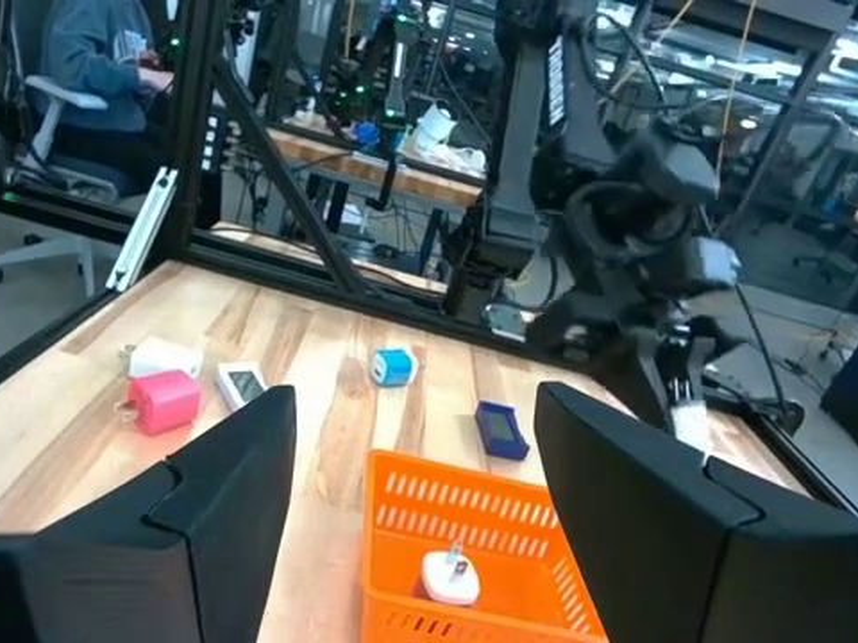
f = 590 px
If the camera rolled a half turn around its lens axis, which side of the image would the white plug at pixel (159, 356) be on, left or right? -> right
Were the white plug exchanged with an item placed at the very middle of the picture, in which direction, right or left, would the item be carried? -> left
